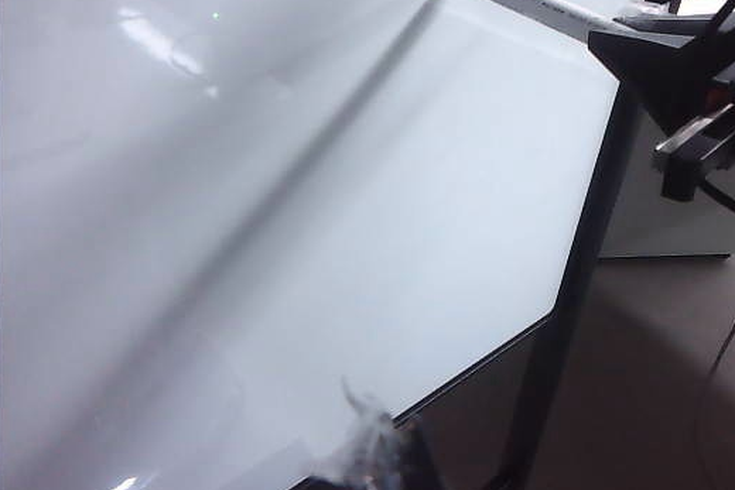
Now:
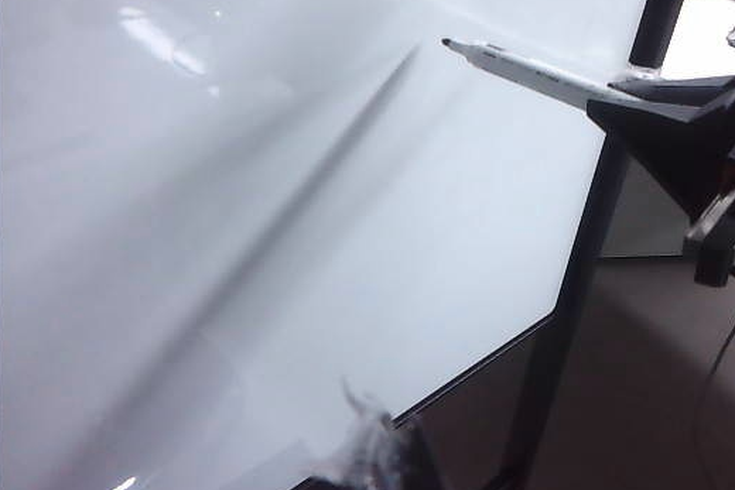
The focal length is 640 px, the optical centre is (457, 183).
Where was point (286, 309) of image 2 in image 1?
[284, 309]
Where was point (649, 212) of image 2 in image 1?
[649, 212]
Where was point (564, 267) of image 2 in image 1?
[563, 266]
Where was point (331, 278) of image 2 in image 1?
[330, 278]
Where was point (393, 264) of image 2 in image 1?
[392, 264]
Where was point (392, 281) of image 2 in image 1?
[391, 281]
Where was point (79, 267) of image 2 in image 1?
[78, 267]
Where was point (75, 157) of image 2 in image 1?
[73, 157]
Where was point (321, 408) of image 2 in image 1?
[320, 408]
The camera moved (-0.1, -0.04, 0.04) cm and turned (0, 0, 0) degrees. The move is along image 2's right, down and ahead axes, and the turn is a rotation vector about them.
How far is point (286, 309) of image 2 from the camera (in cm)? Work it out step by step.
In image 1: (284, 309)
Lens distortion: small
Corrected for the turn = (284, 309) rotated by (0, 0, 0) degrees = (284, 309)
Parallax in x = 284 - 286 = -2 px, too small to triangulate
Depth by eye ≈ 42.1 cm
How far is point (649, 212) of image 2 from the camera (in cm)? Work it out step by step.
In image 1: (649, 212)
Lens distortion: small
Corrected for the turn = (649, 212) rotated by (0, 0, 0) degrees = (649, 212)
Parallax in x = 649 - 649 = 0 px, too small to triangulate
Depth by eye ≈ 187.3 cm
